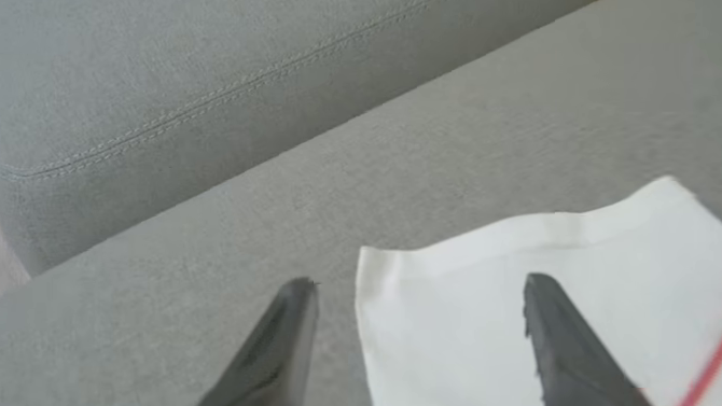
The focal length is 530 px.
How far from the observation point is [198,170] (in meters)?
0.403

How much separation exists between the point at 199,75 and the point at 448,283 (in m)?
0.289

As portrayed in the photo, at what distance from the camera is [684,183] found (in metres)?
0.200

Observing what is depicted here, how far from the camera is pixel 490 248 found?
193 mm

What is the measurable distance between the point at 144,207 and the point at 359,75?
0.616 ft

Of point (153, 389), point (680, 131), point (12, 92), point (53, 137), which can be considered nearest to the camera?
point (153, 389)

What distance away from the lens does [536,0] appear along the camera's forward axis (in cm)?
46.9

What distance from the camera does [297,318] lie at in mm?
94

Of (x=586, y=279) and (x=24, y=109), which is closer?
(x=586, y=279)

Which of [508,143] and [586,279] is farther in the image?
[508,143]

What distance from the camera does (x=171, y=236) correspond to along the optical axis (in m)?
0.269

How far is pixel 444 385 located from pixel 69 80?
37.9 centimetres

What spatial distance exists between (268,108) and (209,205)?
0.146 meters

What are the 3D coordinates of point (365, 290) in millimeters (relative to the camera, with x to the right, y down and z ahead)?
(2, 33, 200)

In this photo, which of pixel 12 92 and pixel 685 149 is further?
pixel 12 92

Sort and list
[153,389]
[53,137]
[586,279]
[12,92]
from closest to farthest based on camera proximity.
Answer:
[586,279]
[153,389]
[53,137]
[12,92]

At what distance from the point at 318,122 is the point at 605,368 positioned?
36.5 centimetres

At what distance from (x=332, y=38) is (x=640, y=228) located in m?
0.299

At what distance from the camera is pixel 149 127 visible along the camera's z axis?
394 mm

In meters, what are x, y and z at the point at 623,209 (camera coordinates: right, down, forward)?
(0.100, 0.002, 0.192)

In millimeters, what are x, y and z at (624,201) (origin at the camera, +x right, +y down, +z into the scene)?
(102, -1, 194)

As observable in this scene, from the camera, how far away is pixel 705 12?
28.7 cm

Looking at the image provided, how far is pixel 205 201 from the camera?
0.289m
